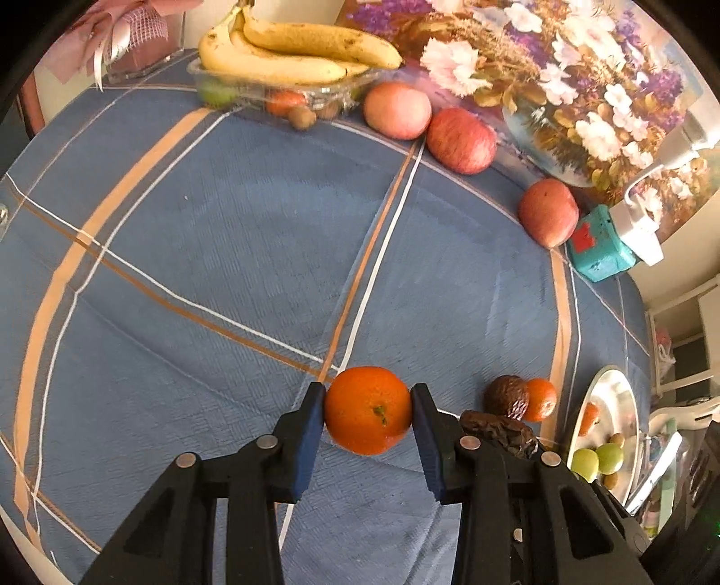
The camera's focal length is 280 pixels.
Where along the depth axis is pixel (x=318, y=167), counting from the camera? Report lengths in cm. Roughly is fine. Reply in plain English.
The distance between the lens and pixel (x=318, y=167) is 20 centimetres.
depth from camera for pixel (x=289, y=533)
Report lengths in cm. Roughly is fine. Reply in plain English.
As far as I can tell, pixel (x=289, y=533) is 12 centimetres from the camera.
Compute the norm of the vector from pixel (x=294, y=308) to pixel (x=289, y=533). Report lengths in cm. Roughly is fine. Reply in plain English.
Measured point to point, pixel (x=294, y=308) and pixel (x=289, y=533) are 14 centimetres apart.
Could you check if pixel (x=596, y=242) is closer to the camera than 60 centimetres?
Yep.
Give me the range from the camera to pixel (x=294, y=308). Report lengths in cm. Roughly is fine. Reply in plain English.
The scene depth at pixel (x=294, y=308) is 16 centimetres.
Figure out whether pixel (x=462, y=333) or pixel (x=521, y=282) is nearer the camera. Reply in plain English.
In the depth comparison of pixel (x=521, y=282) and pixel (x=462, y=333), the closer one is pixel (x=462, y=333).
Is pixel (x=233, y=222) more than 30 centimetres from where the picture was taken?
Nope.
